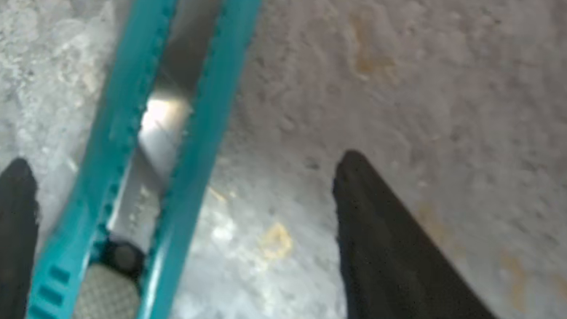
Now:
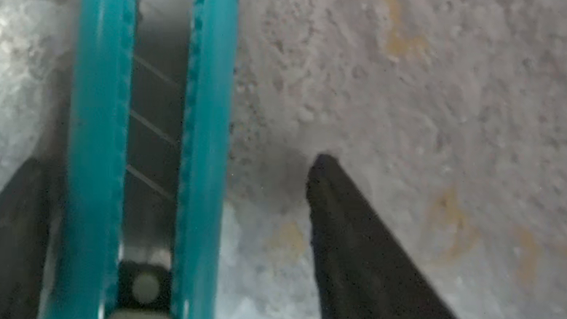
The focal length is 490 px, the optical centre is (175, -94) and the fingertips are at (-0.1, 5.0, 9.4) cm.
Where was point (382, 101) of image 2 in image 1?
[355, 116]
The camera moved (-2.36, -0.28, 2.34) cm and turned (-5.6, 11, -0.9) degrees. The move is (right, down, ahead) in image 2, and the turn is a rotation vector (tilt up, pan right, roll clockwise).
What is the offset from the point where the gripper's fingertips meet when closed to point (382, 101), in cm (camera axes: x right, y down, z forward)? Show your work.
Same point in image 1: (355, 116)
Lens distortion: small
Without the rotation = (355, 116) rotated by (5.6, -11, 0.9) degrees = (247, 55)
Parallax in x = 247 - 382 = -135 px
Pixels from centre = 247 - 175 = 72 px
Depth = (focal length · move right - pixels from centre · move ahead) / parallax = (490 · (-2.36) - 72 · 2.34) / (-135) = (-1156.4 - 168.48) / (-135) = -1324.88 / (-135) = 9.8 cm
Right of the camera ≈ 4.2 cm
Down from the camera ≈ 3.7 cm
From the fingertips = (right, down, depth) - fingertips = (4.2, 3.7, 9.8) - (-0.1, 5.0, 9.4) = (4.3, -1.3, 0.4) cm
Between the fingers? maybe
